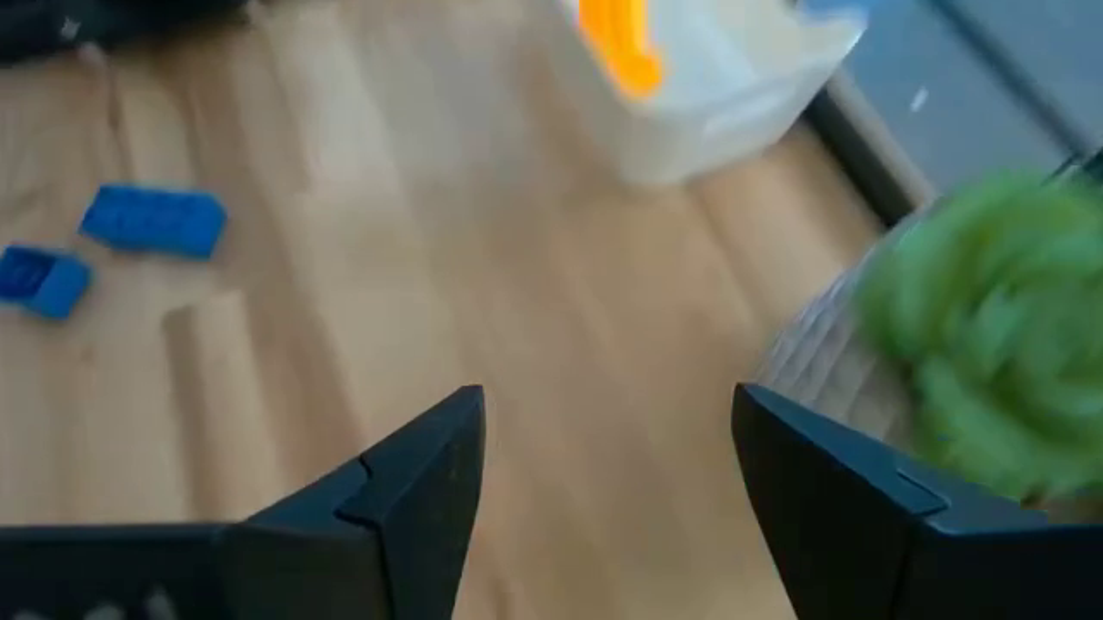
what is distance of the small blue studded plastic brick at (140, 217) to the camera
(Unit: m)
Depth: 0.314 m.
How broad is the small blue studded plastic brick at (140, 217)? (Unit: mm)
About 34 mm across.
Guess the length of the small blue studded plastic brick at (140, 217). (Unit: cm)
around 7.6 cm
